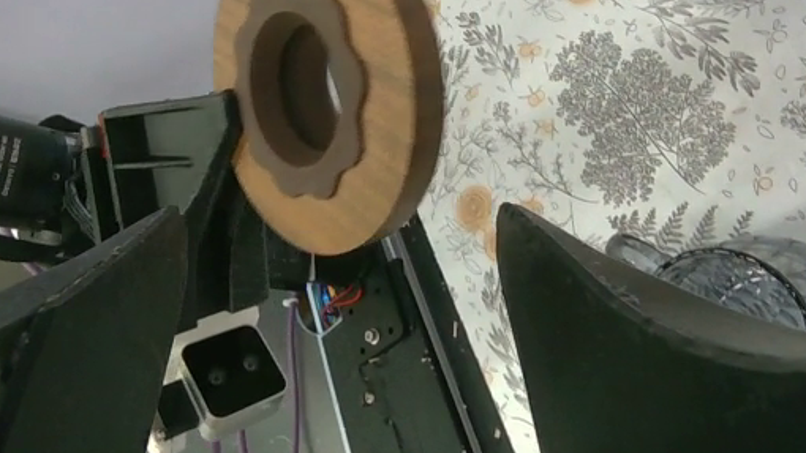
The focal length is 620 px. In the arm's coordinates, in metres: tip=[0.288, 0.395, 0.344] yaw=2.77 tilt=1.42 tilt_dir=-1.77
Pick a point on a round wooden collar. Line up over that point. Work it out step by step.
Round wooden collar: at (320, 5)
Where the gripper would land: (773, 347)
Error right in the image ≈ 0.003 m
Error up in the image ≈ 0.057 m
Image right, in the arm's axes = (cos(yaw), sin(yaw)) = (cos(2.77), sin(2.77)) = (-0.932, 0.363)
Image up, in the arm's axes = (-sin(yaw), cos(yaw)) = (-0.363, -0.932)
Move = error right × image right + error up × image up = 0.003 × (-0.932, 0.363) + 0.057 × (-0.363, -0.932) = (-0.023, -0.052) m
New position = tip + move = (0.288, 0.395) + (-0.023, -0.052) = (0.265, 0.343) m
Length of the move = √((-0.023)² + (-0.052)²) = 0.057 m
Lined up to begin with (within 0.02 m)? 0.057 ≥ 0.02, so no
